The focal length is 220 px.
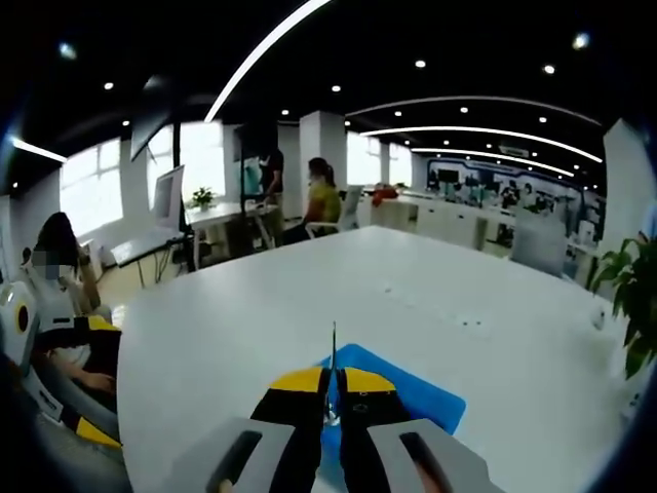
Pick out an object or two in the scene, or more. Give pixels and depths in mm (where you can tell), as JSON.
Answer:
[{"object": "container", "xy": [415, 396], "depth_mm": 205}, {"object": "tweezers", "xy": [333, 354]}]

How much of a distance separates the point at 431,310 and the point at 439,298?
61 millimetres

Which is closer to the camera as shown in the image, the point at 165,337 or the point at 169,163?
the point at 165,337

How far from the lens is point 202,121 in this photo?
3.06 meters

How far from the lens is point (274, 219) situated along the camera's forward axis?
2.43 metres

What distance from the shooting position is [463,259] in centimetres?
68.0

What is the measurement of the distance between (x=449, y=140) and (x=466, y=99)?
2610 millimetres

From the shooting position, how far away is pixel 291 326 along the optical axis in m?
0.38

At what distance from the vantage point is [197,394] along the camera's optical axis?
221mm

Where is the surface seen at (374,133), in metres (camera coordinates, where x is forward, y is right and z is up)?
(4.774, 1.114, 3.322)

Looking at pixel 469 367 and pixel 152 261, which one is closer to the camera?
pixel 469 367

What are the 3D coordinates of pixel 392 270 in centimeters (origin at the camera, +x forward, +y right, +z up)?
(60.7, 17.8, -2.2)

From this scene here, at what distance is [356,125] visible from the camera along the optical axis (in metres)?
4.60

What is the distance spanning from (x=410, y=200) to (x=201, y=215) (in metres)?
2.70

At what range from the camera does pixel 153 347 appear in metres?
0.29

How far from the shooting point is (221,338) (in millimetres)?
341

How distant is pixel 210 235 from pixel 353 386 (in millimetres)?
3171

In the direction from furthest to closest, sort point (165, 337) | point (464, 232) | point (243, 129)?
point (464, 232), point (243, 129), point (165, 337)
